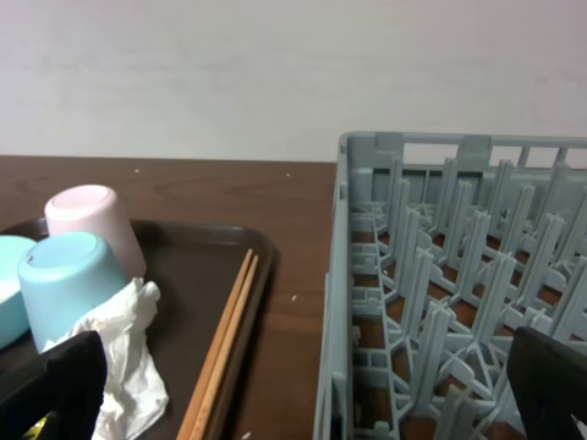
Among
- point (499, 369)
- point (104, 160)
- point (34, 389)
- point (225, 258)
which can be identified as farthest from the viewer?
point (104, 160)

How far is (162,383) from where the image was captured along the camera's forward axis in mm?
270

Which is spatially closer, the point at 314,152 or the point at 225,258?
the point at 225,258

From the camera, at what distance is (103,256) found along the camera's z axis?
0.273 meters

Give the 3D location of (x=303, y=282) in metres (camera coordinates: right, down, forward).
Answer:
(0.010, 0.058, 0.368)

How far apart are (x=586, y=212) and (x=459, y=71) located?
270 mm

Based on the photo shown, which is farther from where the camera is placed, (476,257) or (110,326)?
(476,257)

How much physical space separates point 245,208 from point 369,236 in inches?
6.38

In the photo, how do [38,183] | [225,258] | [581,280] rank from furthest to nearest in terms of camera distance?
[38,183] > [225,258] > [581,280]

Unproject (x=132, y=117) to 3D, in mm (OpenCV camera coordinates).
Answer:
(-242, -154, 603)

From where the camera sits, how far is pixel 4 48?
57.2 cm

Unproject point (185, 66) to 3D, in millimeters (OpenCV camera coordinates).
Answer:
(-151, -215, 557)

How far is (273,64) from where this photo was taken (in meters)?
0.542

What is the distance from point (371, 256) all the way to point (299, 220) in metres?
0.113

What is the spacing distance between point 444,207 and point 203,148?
0.373 m

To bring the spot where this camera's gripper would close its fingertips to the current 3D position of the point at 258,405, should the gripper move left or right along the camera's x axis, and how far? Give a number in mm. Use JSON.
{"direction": "left", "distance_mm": 26}

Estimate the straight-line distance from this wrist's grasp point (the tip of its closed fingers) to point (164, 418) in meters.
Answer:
0.201

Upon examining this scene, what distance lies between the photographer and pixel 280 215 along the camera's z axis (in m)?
0.476

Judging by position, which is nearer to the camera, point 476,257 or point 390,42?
point 476,257

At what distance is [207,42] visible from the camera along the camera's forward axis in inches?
21.19

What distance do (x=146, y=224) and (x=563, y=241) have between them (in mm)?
416

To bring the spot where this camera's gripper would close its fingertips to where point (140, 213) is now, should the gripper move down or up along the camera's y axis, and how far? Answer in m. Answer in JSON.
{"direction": "up", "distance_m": 0.043}

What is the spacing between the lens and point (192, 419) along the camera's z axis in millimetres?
244

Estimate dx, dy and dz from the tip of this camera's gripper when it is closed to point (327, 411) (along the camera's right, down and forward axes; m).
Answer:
(0.010, 0.039, 0.057)

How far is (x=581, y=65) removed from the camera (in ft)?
1.643

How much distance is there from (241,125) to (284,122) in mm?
64

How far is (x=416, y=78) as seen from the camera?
0.532 metres
